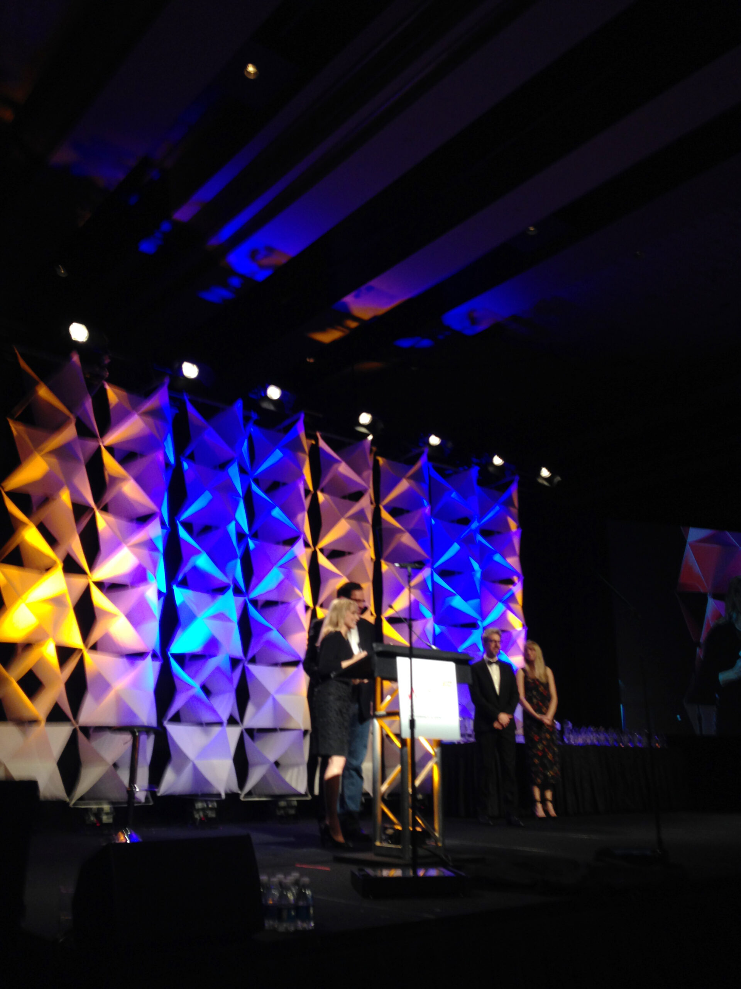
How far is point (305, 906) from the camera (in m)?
3.844
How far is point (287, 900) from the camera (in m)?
3.821
